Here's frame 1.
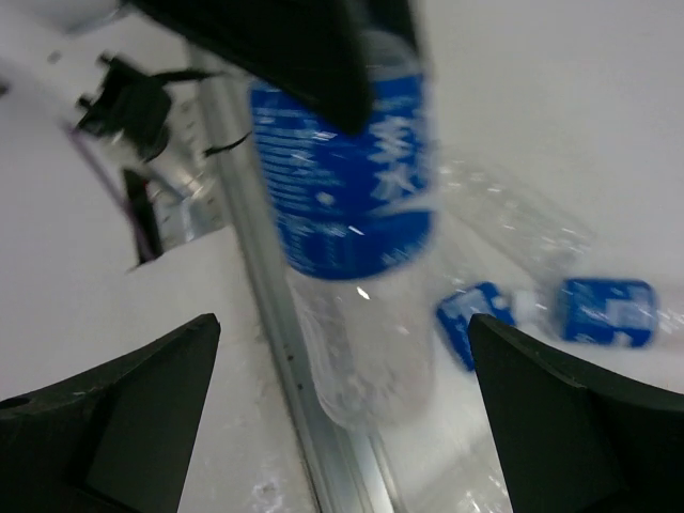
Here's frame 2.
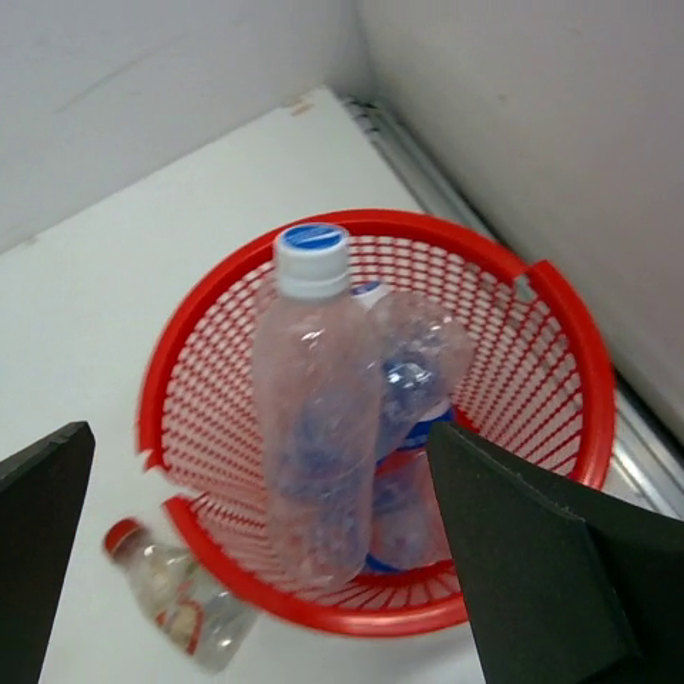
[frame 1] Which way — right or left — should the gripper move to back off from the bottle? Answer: left
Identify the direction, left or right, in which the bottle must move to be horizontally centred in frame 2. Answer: right
